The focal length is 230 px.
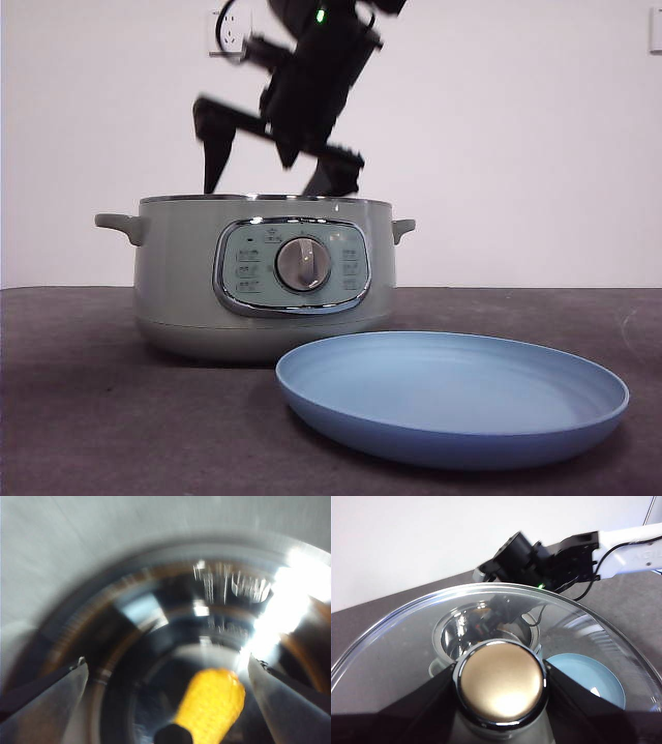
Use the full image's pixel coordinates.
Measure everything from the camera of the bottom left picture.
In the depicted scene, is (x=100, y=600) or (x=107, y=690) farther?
(x=107, y=690)

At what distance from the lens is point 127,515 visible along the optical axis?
39.1 cm

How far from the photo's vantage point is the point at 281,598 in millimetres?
175

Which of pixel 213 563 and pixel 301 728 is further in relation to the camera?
pixel 213 563

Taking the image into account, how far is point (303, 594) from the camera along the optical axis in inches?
6.37

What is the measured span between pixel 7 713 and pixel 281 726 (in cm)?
10.6

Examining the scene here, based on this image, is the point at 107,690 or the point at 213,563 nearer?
the point at 213,563

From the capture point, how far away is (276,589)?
0.174m

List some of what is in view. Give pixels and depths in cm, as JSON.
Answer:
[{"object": "yellow corn", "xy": [212, 705], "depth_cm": 16.2}]

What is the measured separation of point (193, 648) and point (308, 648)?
0.101 metres

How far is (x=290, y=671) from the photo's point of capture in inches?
7.65

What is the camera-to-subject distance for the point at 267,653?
0.209 metres

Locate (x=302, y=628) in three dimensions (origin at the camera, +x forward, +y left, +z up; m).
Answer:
(0.175, -0.099, -0.007)

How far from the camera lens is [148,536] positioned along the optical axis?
0.364m

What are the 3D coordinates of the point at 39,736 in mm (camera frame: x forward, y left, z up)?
(89, 50, -45)

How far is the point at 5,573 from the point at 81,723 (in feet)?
1.065

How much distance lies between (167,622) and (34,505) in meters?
0.408

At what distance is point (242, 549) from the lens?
16.8 cm
